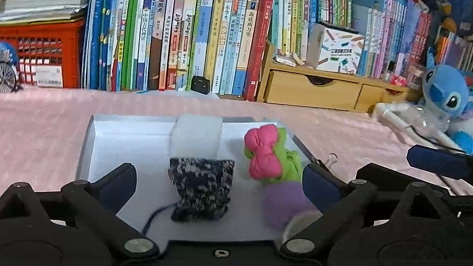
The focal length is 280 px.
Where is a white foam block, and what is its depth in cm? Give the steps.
Location: (195, 136)
Edges: (170, 135), (220, 139)
Span in pixels = √((220 - 170)² + (139 - 135)²) = 50 px
Physical span ≈ 6.3 cm
Depth = focal length · physical span / span in pixels = 280 · 6.3 / 50 = 35.3 cm
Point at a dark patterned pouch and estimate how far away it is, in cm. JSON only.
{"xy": [201, 188], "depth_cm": 27.4}
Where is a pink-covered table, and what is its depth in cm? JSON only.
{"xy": [2, 133], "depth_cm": 31.5}
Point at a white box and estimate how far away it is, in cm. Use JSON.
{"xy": [101, 147], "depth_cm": 34.5}
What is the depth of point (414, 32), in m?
0.611
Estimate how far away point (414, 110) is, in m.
0.511
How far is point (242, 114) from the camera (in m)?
0.519
